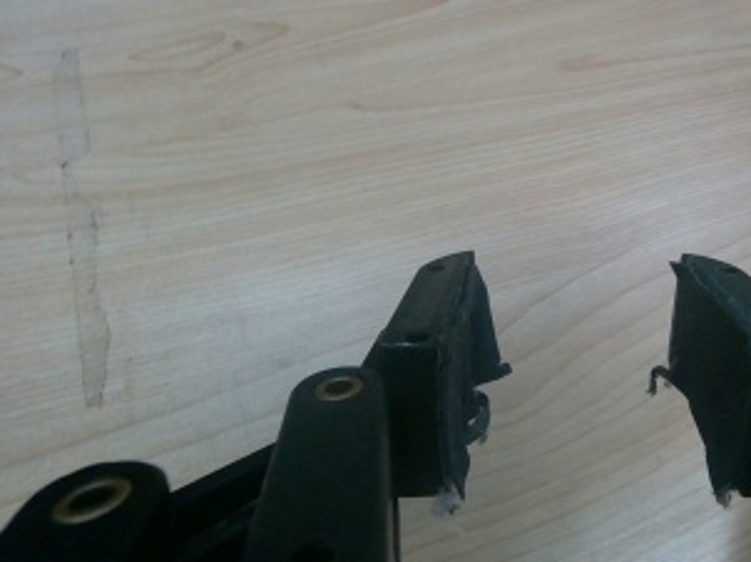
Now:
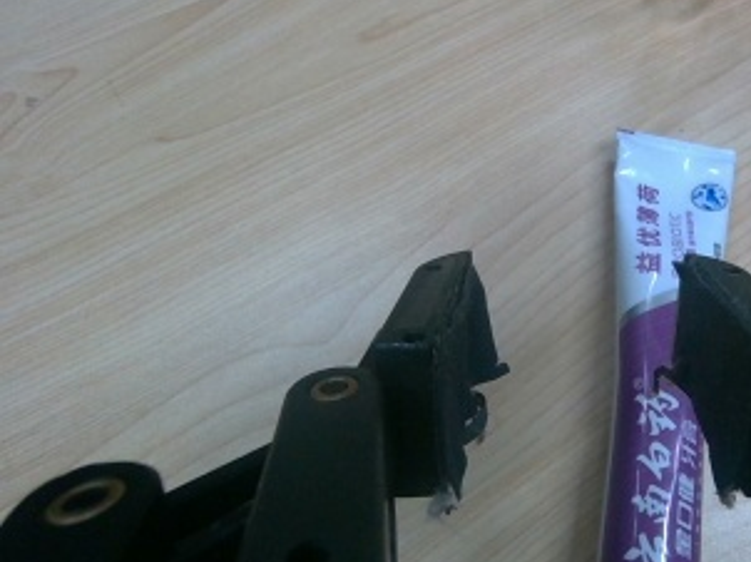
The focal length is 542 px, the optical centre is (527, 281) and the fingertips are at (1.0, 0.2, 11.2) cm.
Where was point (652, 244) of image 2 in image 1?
out of view
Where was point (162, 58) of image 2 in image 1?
[372, 37]
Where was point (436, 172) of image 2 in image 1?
[622, 201]
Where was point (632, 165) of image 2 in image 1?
out of view
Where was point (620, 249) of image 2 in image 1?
out of view
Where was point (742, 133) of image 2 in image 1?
out of view
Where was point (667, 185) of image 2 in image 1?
out of view
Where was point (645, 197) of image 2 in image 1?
out of view
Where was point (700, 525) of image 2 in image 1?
out of view
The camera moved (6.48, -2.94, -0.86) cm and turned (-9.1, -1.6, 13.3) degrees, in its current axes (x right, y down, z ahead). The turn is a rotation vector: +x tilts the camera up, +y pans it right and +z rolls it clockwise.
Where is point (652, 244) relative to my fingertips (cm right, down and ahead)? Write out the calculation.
Match in image 1: out of view, so can't triangulate
Depth ~ 17.8 cm
Right of the camera = (x - centre x) * depth / focal length = (652 - 527) * 17.8 / 542 = 4.1 cm
Down from the camera = (y - centre y) * depth / focal length = (244 - 281) * 17.8 / 542 = -1.2 cm
From the fingertips = (right, down, depth) - fingertips = (4.1, -1.2, 17.8) - (1.0, 0.2, 11.2) = (3.1, -1.4, 6.6) cm
Between the fingers? no
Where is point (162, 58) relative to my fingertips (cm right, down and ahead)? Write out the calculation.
Match in image 1: (372, 37)
Lens distortion: small
With the camera's turn undone = (372, 37) rotated by (9.1, 1.6, -13.3) degrees = (310, -26)
Shift in x = 310 - 162 = 148 px
Pixels from centre = 310 - 527 = -217 px
Depth = (focal length * move right - pixels from centre * move ahead) / shift = (542 * 6.48 - (-217) * (-0.86)) / 148 = (3512.16 - 186.62) / 148 = 3325.54 / 148 = 22.5 cm
Right of the camera ~ -15.4 cm
Down from the camera ~ -9.3 cm
From the fingertips = (right, down, depth) - fingertips = (-15.4, -9.3, 22.5) - (1.0, 0.2, 11.2) = (-16.4, -9.5, 11.3) cm
Between the fingers? no
